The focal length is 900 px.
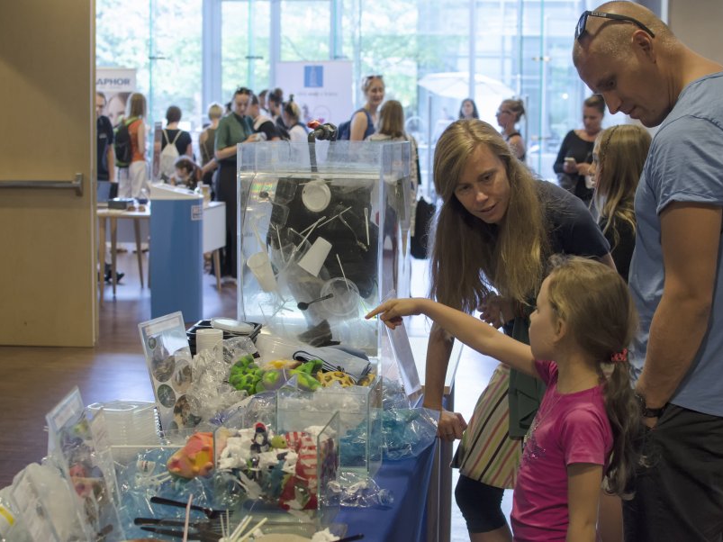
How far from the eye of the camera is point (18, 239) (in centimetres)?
539

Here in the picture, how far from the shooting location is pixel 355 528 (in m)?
1.35

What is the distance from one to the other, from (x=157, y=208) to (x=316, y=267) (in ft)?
12.2

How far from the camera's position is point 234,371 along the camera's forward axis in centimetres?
195

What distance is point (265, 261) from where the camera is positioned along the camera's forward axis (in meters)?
2.32

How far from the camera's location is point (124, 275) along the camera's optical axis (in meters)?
8.72

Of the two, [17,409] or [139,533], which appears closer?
[139,533]

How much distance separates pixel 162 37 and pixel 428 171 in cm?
415

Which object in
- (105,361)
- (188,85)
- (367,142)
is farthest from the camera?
(188,85)

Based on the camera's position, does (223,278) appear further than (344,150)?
Yes

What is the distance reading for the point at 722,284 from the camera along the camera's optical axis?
59.1 inches

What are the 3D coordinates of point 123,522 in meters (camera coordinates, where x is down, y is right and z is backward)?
(0.38, -0.35, -1.34)

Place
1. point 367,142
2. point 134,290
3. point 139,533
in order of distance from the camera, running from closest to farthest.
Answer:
point 139,533 < point 367,142 < point 134,290

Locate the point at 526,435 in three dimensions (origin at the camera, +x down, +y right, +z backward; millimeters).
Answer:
(322, 323, -1754)

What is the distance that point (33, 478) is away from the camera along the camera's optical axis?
120 centimetres

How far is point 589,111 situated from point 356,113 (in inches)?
69.6

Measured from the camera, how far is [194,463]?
143 centimetres

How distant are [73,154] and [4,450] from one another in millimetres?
2173

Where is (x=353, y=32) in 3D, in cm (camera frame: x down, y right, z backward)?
(-341, -12, -1286)

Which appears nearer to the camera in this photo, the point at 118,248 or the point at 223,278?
the point at 223,278

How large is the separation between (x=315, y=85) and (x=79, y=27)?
255 inches

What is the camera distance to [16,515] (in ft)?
3.80

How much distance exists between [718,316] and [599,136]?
1.85 meters
